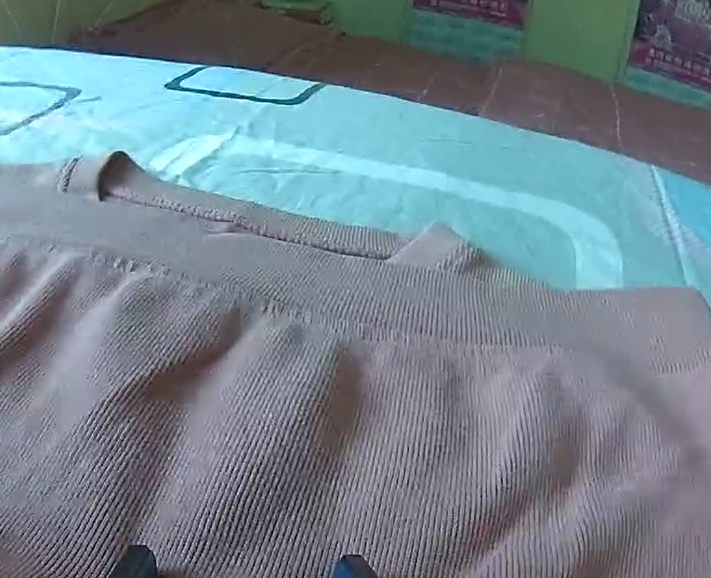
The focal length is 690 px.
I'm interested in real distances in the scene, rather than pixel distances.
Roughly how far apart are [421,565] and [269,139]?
0.974ft

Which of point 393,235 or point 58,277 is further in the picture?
point 393,235

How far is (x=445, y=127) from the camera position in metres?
0.458

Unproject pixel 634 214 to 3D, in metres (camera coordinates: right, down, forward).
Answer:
(0.165, -0.048, 0.386)

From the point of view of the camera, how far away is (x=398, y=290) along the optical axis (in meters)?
0.277

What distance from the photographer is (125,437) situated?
0.604ft

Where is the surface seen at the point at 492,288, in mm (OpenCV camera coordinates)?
(57, -1, 284)

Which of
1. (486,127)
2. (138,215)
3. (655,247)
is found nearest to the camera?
(138,215)

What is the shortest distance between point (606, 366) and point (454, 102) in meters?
1.294

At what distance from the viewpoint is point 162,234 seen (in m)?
0.296

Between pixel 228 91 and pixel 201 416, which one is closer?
pixel 201 416

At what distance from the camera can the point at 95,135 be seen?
1.309 feet

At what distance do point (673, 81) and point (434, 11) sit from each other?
849 mm

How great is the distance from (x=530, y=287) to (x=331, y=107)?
23.1cm

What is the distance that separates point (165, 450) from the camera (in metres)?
0.183

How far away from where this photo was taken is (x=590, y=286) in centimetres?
31.2

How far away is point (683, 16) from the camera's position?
202.6 centimetres

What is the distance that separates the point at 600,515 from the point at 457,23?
7.653ft

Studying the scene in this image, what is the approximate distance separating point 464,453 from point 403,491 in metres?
0.026

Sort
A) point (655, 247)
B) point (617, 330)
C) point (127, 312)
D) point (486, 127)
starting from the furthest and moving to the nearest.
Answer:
point (486, 127) > point (655, 247) > point (617, 330) > point (127, 312)

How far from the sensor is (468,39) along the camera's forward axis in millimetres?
2295

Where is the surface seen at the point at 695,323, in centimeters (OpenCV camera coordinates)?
(13.7, 0.9, 25.5)

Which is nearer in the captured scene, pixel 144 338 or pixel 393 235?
pixel 144 338
